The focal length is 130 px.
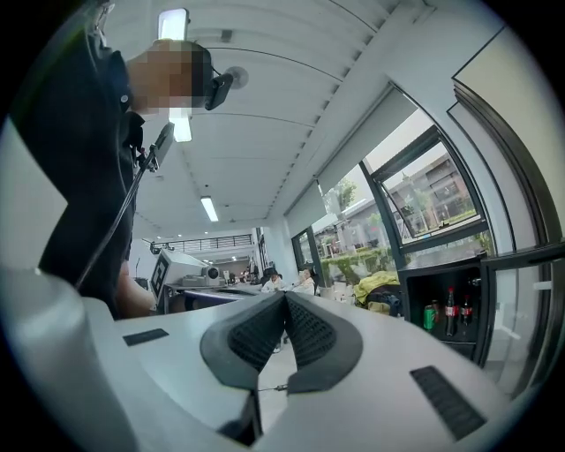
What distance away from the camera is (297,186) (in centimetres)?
253.6

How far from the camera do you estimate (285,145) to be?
6.098 feet

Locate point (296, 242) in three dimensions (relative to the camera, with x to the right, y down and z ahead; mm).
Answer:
(301, 420, 3389)

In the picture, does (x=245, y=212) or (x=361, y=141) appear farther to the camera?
(x=245, y=212)

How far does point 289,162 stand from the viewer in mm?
2257

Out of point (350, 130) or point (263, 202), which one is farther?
point (263, 202)

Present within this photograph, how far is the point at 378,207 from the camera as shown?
1.249m

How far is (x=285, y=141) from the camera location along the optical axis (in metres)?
1.795

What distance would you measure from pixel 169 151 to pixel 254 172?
1.422 metres

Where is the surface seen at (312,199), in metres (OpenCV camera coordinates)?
(0.522, -0.477, 2.386)

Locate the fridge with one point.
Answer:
[441,275]

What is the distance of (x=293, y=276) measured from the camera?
10.631 feet

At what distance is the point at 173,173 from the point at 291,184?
2136 millimetres

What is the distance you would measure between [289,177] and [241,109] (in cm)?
155.9

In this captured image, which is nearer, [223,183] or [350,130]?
[350,130]

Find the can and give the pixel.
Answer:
(430,317)

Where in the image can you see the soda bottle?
(450, 312)

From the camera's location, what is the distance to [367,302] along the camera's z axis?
3.956 feet

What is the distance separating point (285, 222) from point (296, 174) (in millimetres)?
1551

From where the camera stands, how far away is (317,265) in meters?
2.575
